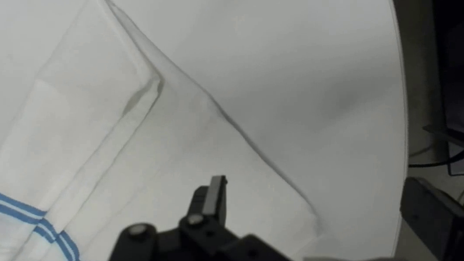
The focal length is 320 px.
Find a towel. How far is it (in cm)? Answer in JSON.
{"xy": [92, 95], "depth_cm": 31.4}
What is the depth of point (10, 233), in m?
0.380
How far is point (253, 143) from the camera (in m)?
0.271
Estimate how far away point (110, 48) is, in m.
0.299
